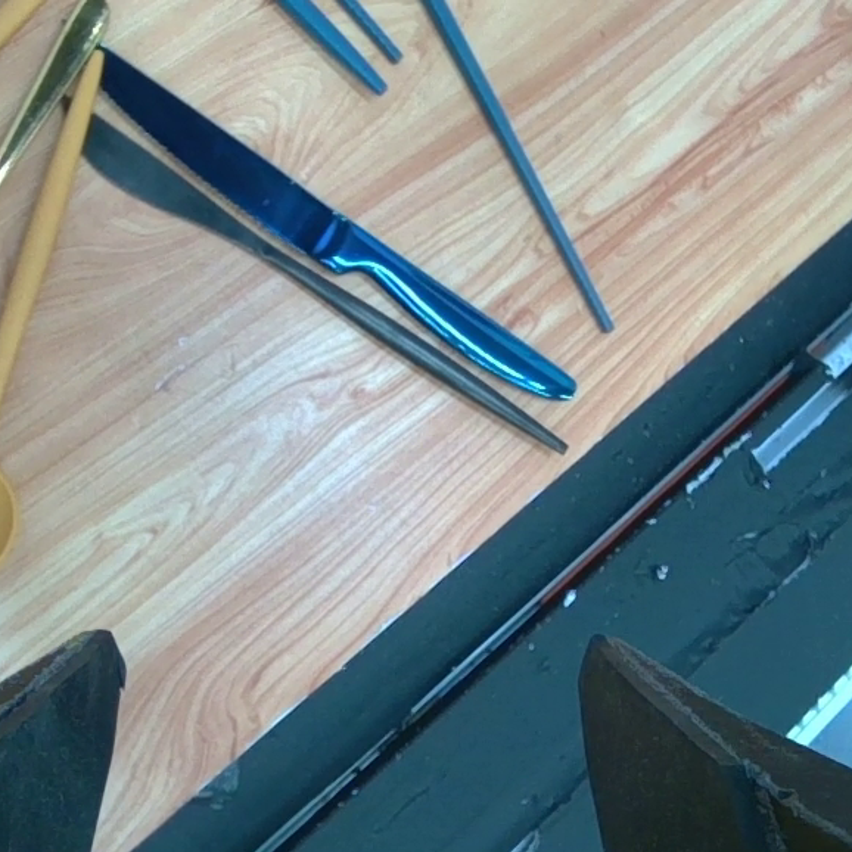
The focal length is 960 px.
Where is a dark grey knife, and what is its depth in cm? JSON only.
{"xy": [121, 159], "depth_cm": 31.3}
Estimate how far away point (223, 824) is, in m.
0.347
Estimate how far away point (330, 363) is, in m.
0.342
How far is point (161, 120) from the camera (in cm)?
31.4
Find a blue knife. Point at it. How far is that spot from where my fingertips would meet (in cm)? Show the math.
Where the fingertips would meet: pixel (349, 662), depth ≈ 14.9 cm
Blue knife: pixel (311, 226), depth ≈ 33.2 cm
Forward = object depth - fingertip depth = 33.2 - 14.9 = 18.3 cm
Right of the fingertips ≈ -1.4 cm
Down from the fingertips ≈ -12.8 cm
Total distance = √(forward² + right² + down²) = √(18.3² + (-1.4)² + (-12.8)²) = 22.4 cm
